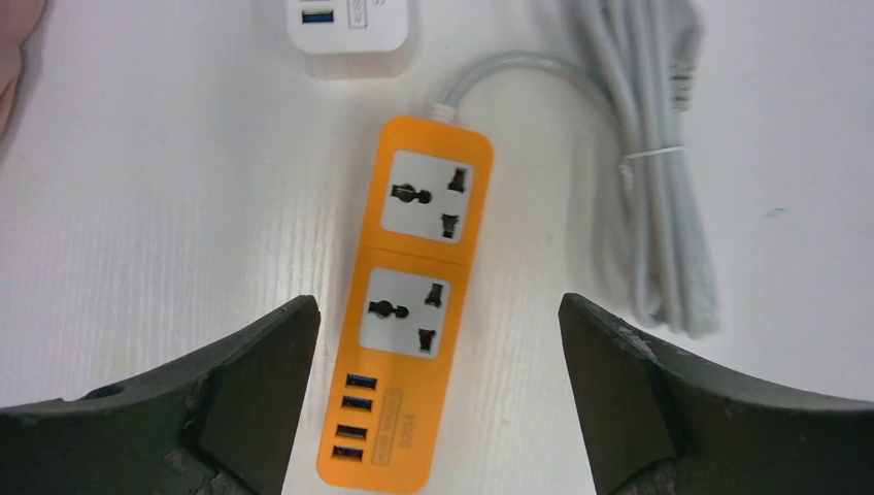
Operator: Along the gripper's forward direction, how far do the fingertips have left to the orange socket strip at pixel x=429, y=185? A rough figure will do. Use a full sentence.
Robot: The forward offset of the orange socket strip at pixel x=429, y=185 from the gripper's fingertips along the gripper's axis is 6 centimetres.
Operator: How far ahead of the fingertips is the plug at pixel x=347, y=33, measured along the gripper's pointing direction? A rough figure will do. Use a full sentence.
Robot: Looking down the gripper's axis, the fingertips are behind the plug at pixel x=347, y=33 by 10 centimetres.
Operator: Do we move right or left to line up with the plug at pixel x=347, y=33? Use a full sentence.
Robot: To grasp the plug at pixel x=347, y=33, the jaws have to slide left.
